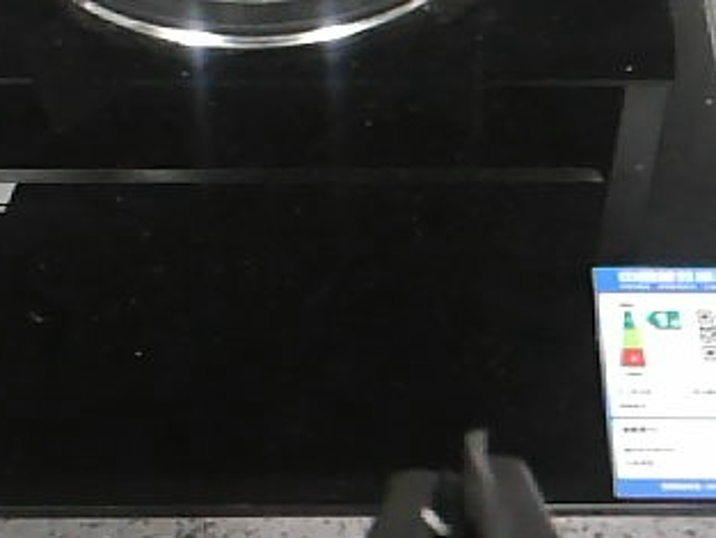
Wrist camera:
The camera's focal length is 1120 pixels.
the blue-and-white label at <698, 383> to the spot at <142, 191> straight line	163 mm
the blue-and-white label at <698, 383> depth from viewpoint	282 mm
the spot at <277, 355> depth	295 mm
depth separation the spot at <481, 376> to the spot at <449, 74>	60 mm
